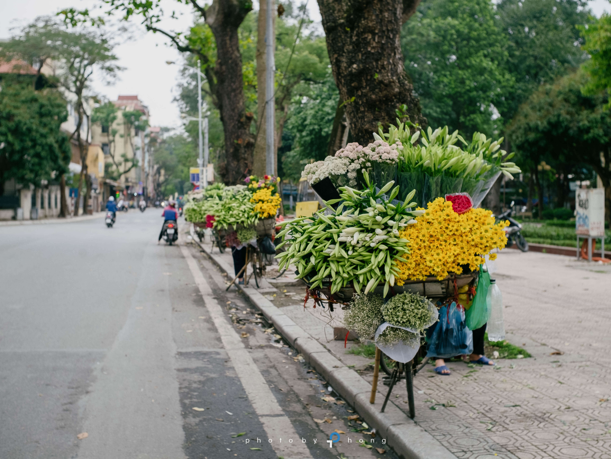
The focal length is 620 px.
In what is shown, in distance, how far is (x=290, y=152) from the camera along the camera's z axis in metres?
42.6

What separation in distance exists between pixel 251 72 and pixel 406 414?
2031cm

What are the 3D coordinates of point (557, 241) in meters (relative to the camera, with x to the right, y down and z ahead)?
(7.89, 0.39, 19.45)

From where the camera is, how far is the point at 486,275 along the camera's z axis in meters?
4.93

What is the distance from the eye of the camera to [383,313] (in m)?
4.02

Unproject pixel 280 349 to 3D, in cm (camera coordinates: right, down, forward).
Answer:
(-27, 132, 690)

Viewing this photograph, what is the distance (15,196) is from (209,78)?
31.4m

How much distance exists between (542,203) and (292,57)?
24.3m

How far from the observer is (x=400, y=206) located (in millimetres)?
3985

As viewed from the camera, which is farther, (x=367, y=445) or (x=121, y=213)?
(x=121, y=213)

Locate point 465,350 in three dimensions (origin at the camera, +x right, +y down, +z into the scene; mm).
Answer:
(1293, 977, 5023)

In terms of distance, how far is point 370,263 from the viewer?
3.82m

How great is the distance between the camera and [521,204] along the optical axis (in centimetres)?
6806

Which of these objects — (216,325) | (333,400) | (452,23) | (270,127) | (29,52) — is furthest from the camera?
(29,52)

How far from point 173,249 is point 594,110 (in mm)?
18722

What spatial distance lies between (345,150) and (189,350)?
3.32m

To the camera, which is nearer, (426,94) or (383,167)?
(383,167)

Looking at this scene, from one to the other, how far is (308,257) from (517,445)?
1.74 m

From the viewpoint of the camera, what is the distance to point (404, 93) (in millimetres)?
6698

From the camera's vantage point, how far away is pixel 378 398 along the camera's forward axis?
4.70 m

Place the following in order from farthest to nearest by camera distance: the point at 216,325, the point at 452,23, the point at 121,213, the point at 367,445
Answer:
the point at 121,213 → the point at 452,23 → the point at 216,325 → the point at 367,445

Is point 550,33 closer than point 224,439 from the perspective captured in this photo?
No

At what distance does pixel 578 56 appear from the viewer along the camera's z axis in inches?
1451
